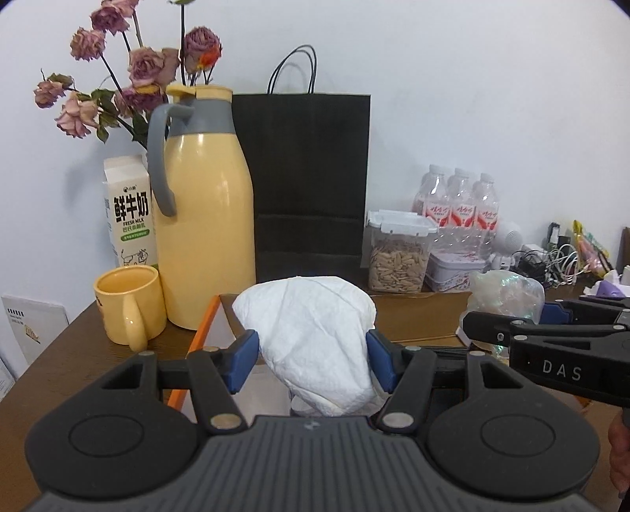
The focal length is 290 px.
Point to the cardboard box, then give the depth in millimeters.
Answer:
(417,315), 346 millimeters

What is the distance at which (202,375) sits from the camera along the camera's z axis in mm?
81

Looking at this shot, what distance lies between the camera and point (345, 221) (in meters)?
0.466

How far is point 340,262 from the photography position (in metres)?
0.487

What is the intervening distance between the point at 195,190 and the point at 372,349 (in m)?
0.268

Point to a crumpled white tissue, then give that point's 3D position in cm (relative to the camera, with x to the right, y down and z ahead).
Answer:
(310,335), at (-0.1, 3.6, 14.4)

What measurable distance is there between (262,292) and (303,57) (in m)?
0.505

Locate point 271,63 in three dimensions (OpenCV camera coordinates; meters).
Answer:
(-0.080, -0.384, 0.466)

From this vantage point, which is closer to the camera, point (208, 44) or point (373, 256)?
point (208, 44)

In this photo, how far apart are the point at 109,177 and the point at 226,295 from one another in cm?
27.7

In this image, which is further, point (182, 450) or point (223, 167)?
point (223, 167)

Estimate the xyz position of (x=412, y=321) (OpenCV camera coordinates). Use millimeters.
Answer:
(125, 72, 348)

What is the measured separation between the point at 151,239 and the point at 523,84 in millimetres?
864

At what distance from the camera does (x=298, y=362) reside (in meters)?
0.137

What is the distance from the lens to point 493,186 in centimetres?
52.9

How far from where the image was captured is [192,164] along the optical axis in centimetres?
30.1

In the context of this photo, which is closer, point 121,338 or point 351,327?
point 351,327

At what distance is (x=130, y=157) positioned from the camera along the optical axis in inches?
15.40

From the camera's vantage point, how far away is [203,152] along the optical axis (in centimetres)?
30.5
